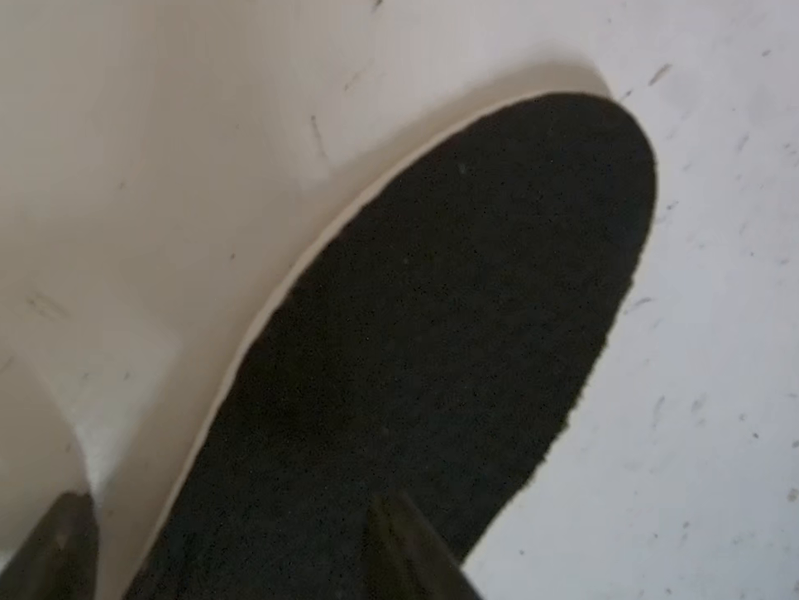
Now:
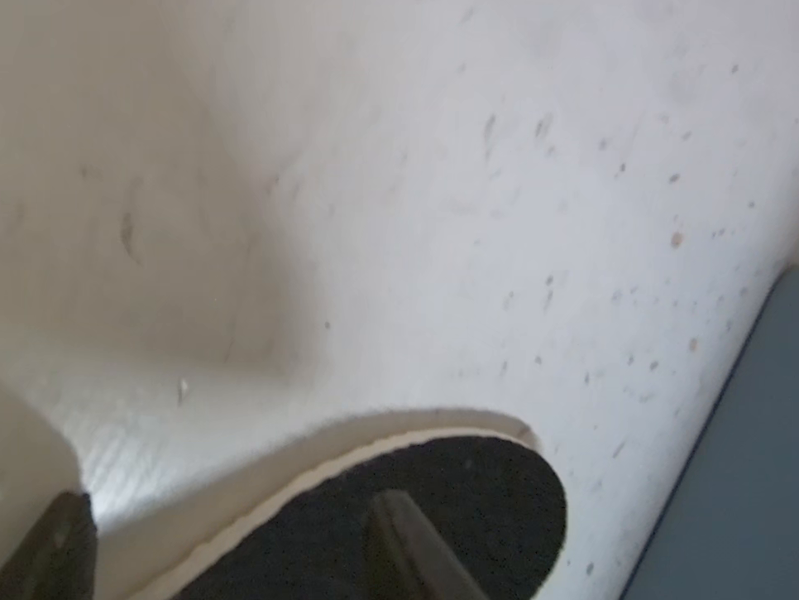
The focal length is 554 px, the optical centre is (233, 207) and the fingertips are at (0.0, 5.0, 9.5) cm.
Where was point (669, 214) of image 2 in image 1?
[787, 473]
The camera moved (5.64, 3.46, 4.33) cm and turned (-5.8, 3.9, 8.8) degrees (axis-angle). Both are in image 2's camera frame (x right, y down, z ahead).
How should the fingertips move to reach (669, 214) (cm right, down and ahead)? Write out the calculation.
Match in image 1: (787, 473)
Lens distortion: small, but non-square pixels can throw off triangulation
Depth ≈ 16.8 cm
Right of the camera = (x − centre x) × depth / focal length = (669 − 233) × 16.8 / 554 = 13.2 cm
Down from the camera = (y − centre y) × depth / focal length = (214 − 207) × 16.8 / 554 = 0.2 cm
Offset = (right, down, depth) − fingertips = (13.2, 0.2, 16.8) − (0.0, 5.0, 9.5) = (13.2, -4.8, 7.3) cm
Would the fingertips close on that exact spot? no
